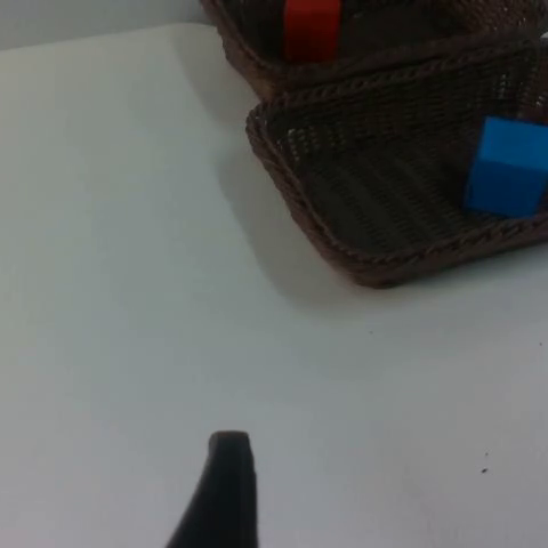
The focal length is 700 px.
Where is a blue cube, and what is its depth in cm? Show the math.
Position in the image: (508, 177)
Edges: (501, 213), (519, 122)
Apparent size = sqrt((519 - 501)^2 + (213 - 122)^2) = 93 px
Actual size: about 6.8 cm
Depth = focal length * actual size / apparent size = 700 * 6.8 / 93 = 51.2 cm
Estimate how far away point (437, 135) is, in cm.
59.8
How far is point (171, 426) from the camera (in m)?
0.445
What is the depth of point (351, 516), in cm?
40.4
